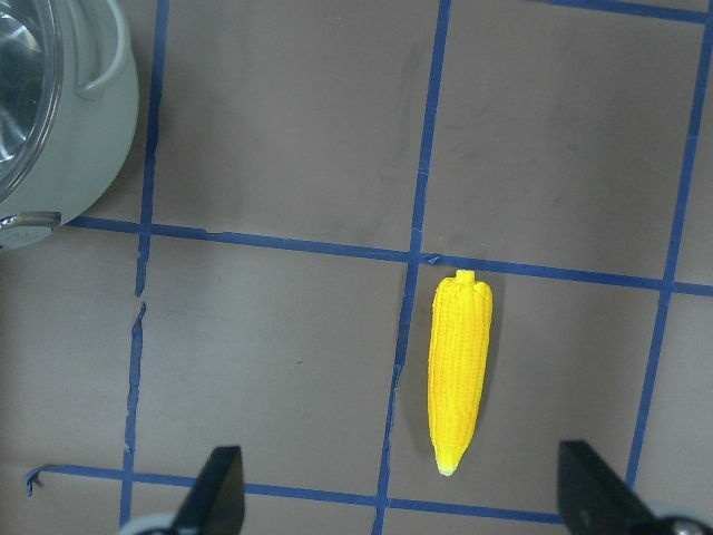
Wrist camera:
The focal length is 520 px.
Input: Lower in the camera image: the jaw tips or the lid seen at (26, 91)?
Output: In the camera image, the jaw tips appear lower than the lid seen at (26, 91).
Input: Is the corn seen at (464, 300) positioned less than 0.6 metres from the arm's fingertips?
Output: Yes.
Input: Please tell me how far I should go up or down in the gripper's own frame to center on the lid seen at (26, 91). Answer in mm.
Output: Go 172 millimetres up.
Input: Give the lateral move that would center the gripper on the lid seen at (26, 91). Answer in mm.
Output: Roughly 278 millimetres left.
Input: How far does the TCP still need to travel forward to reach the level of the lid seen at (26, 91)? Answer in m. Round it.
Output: Estimated 0.26 metres.
